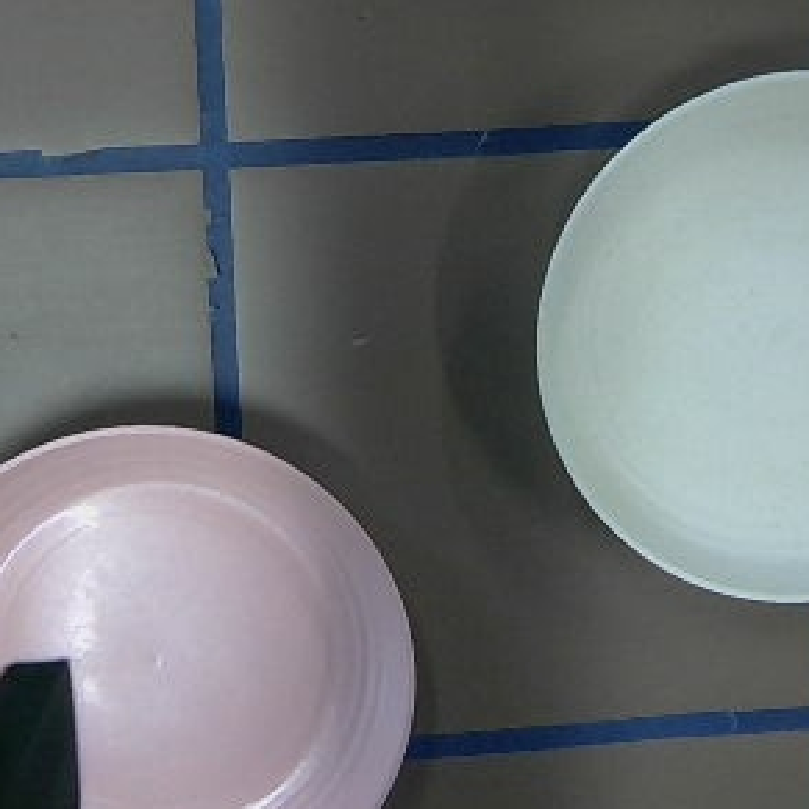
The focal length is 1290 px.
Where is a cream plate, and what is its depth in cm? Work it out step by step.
Pixel: (802, 334)
Edges: (803, 70), (803, 601)
Size in the image = 601 - 70 = 531 px
True size ≈ 20.6 cm
Distance from the camera = focal length · true size / size in the image = 1290 · 20.6 / 531 = 50.0 cm
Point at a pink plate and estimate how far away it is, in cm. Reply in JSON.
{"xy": [145, 646], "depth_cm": 51.1}
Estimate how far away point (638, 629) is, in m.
0.521
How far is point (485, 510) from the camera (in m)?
0.513
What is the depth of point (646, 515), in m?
0.501
